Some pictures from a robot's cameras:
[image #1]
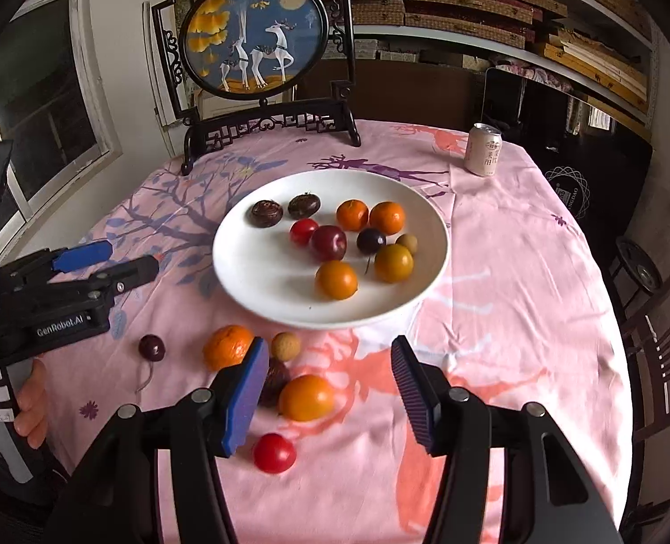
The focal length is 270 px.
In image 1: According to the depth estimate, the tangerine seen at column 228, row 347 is 20 cm from the camera.
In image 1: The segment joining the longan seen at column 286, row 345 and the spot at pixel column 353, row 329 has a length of 6 cm.
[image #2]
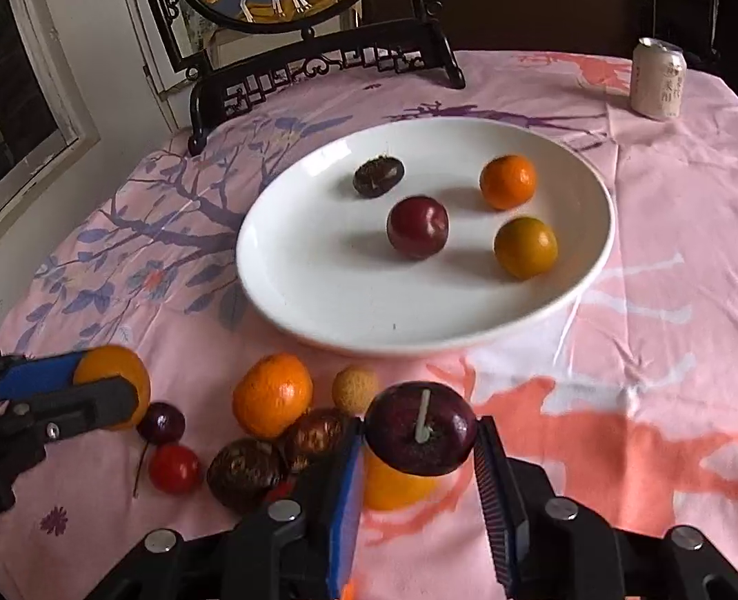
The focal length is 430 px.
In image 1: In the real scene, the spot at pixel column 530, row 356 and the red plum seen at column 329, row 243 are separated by 23 cm, point to point.
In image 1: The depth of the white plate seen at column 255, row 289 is 27 cm.
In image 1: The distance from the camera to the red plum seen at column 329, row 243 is 27 cm.
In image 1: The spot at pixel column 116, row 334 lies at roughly 24 cm from the camera.
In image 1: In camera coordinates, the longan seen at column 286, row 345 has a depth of 21 cm.
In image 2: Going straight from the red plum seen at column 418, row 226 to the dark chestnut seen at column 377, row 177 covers 9 cm.
